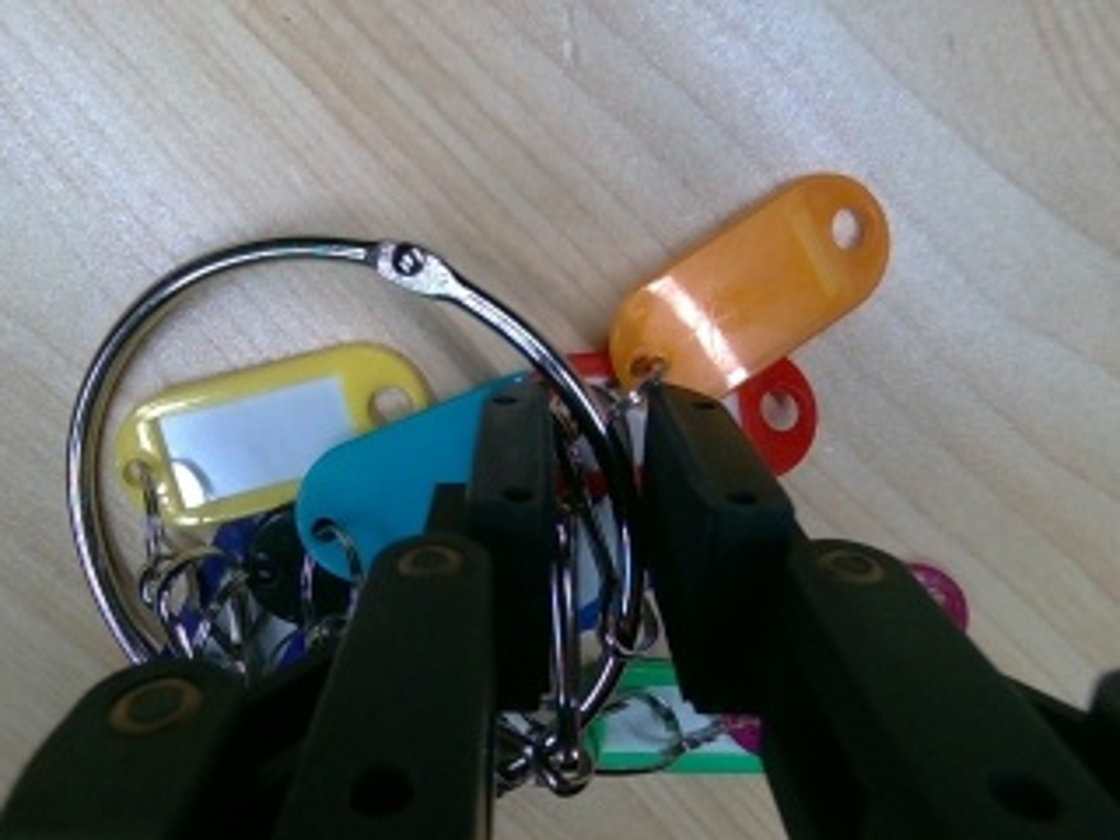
Operator: What is the true length of the yellow tag at (229, 439), not its size in pixels? Use m. Leave out the unit.
Robot: 0.05
Operator: Give the depth of the yellow tag at (229, 439) relative to the camera. Use m. Leave out the unit.
Robot: 0.11
